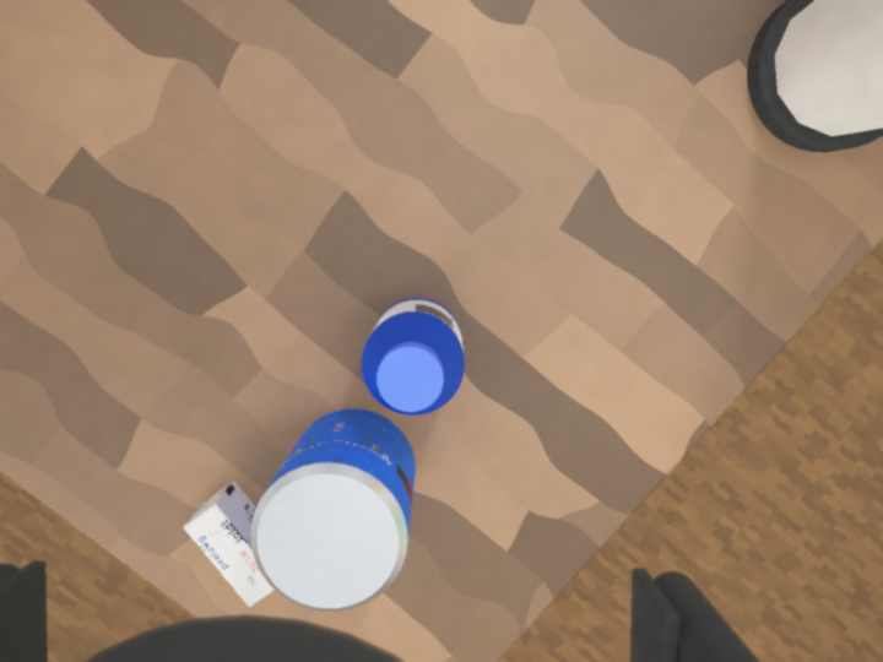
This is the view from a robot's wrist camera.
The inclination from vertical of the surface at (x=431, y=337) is 29 degrees.
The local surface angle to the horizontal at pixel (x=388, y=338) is 61 degrees.
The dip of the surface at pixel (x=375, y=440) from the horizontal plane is 90 degrees.
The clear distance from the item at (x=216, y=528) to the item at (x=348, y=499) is 27 millimeters.
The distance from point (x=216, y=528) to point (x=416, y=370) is 170 millimeters.
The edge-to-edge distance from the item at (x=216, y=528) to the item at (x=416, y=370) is 116 millimeters.
